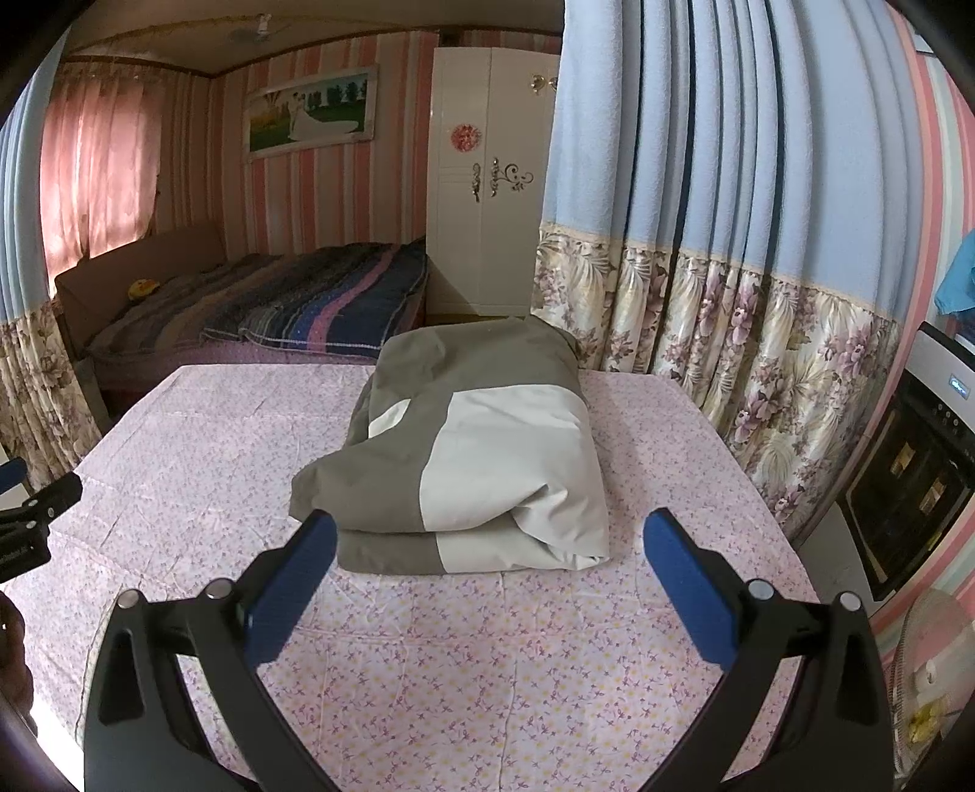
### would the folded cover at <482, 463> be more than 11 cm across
yes

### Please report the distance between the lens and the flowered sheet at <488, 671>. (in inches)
9.0

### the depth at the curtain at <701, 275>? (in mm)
555

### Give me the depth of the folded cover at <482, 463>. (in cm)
28.2

